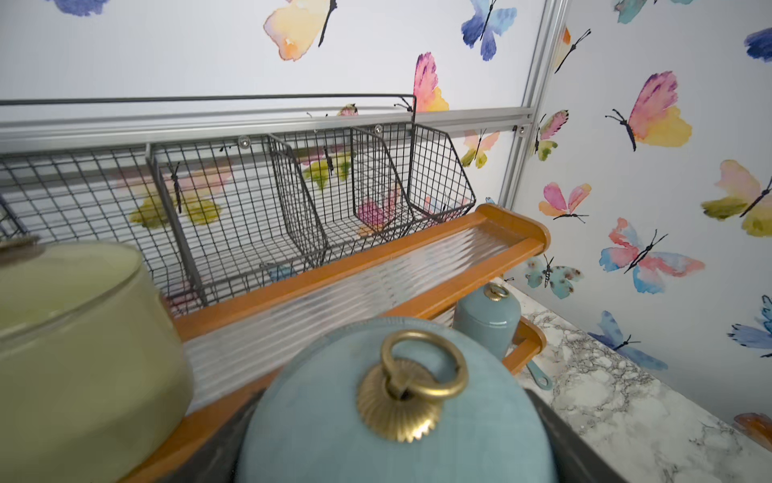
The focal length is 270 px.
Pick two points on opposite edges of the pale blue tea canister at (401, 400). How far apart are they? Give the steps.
True span ~ 7.5 cm
Opposite edges: (261, 400), (530, 400)
Apparent span = 530 - 261 = 269 px
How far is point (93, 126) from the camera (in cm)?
25.6
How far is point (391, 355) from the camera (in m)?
0.074
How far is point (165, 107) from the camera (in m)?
0.281
